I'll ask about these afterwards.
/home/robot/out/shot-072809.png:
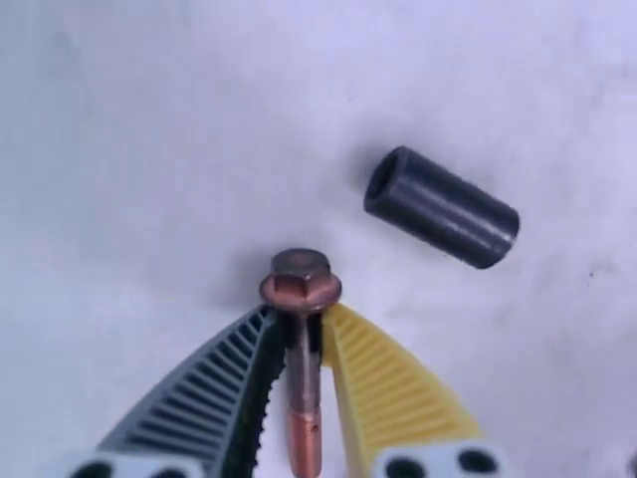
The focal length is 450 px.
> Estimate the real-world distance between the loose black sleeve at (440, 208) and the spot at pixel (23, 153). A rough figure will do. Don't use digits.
Four inches.
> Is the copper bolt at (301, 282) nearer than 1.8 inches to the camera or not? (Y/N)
N.
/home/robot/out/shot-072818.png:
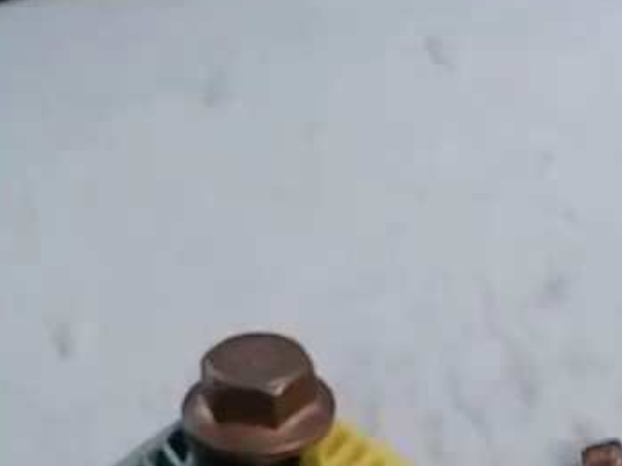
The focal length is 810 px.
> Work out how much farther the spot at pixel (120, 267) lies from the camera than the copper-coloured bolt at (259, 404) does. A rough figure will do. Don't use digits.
Ten inches.
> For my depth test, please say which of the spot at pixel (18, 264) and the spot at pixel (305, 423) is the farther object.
The spot at pixel (18, 264).
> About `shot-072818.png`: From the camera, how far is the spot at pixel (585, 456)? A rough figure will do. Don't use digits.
Eleven inches.
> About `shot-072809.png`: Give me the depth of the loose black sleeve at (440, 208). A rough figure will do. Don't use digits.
Four inches.
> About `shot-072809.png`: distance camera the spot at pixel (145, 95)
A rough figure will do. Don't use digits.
Four inches.
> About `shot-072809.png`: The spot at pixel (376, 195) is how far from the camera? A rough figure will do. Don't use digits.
Five inches.
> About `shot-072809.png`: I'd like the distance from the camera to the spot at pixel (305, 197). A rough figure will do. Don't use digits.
Five inches.
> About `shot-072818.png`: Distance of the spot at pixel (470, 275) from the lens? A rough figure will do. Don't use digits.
Thirteen inches.
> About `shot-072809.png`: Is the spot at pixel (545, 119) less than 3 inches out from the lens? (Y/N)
N.
